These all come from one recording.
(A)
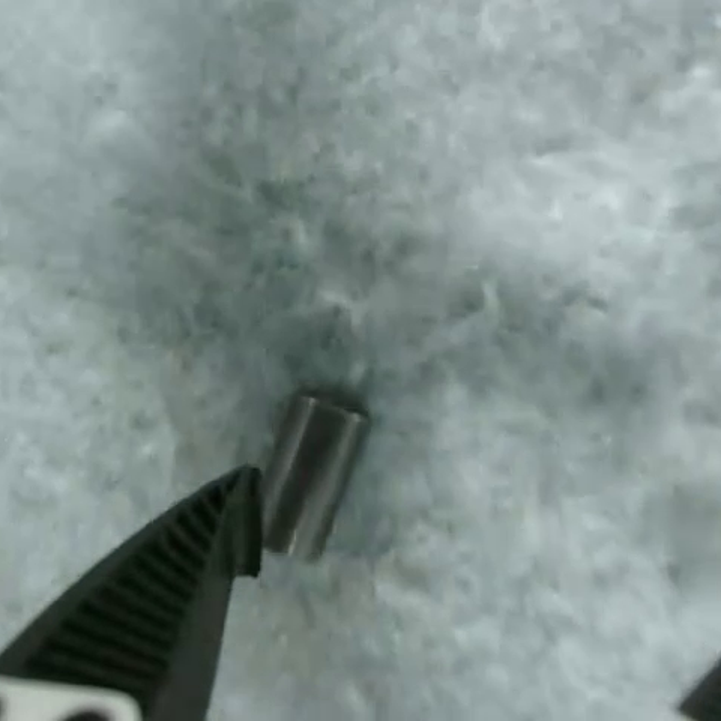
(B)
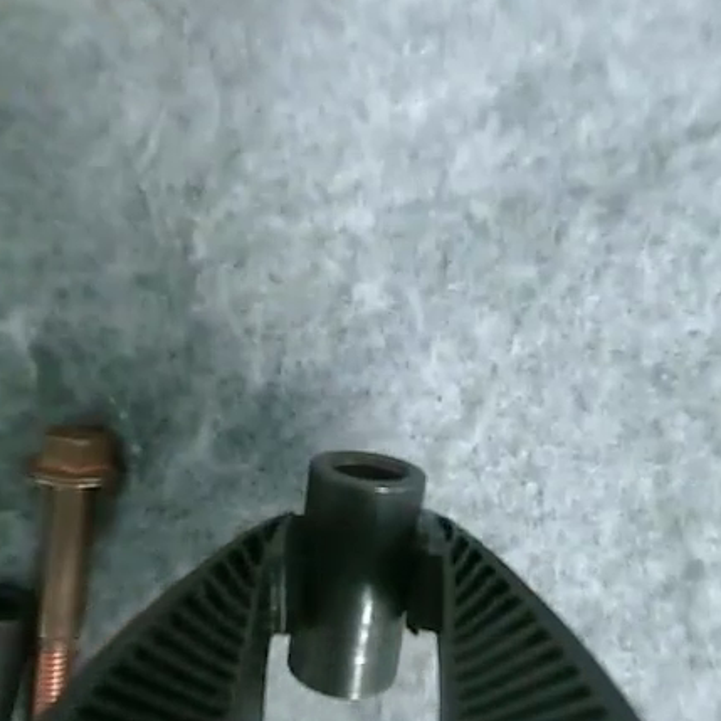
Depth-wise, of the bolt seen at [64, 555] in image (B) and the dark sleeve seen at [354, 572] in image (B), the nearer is the dark sleeve.
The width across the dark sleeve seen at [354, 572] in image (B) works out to 2 centimeters.
